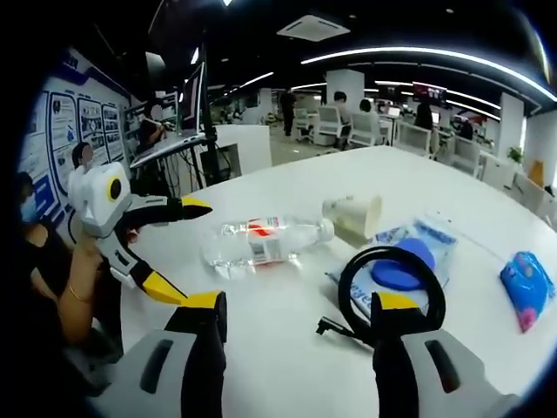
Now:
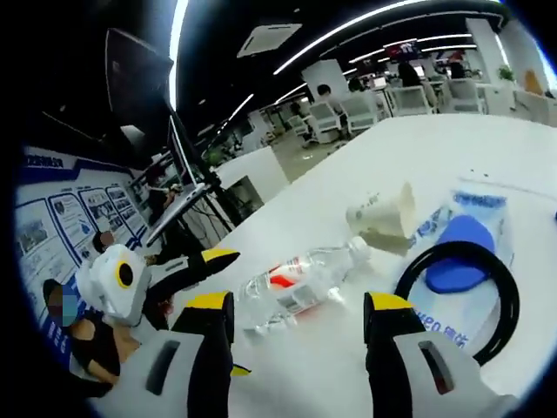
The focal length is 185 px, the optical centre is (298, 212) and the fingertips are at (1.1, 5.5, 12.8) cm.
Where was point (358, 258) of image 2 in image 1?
[323, 237]
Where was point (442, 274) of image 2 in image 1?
[386, 271]
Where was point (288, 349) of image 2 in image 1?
[242, 292]
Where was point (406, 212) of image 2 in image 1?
[372, 218]
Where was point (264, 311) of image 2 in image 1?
[234, 251]
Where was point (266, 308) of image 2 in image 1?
[237, 249]
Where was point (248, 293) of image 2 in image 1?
[226, 232]
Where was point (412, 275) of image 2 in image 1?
[361, 262]
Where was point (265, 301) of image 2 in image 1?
[238, 242]
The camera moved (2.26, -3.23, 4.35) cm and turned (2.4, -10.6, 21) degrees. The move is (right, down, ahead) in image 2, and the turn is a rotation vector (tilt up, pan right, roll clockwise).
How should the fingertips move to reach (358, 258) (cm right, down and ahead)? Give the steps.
In image 1: (323, 237)
Lens distortion: too large to triangulate
Depth ~ 19.6 cm
Right of the camera ~ 6.8 cm
Down from the camera ~ 5.2 cm
Offset = (right, down, depth) - fingertips = (6.8, 5.2, 19.6) - (1.1, 5.5, 12.8) = (5.7, -0.3, 6.8) cm
Between the fingers? no
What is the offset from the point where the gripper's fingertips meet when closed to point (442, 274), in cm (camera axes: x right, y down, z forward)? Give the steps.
In image 1: (386, 271)
Lens distortion: too large to triangulate
Depth ~ 13.3 cm
Right of the camera ~ 14.2 cm
Down from the camera ~ 6.2 cm
Offset = (right, down, depth) - fingertips = (14.2, 6.2, 13.3) - (1.1, 5.5, 12.8) = (13.1, 0.7, 0.5) cm
Between the fingers? no
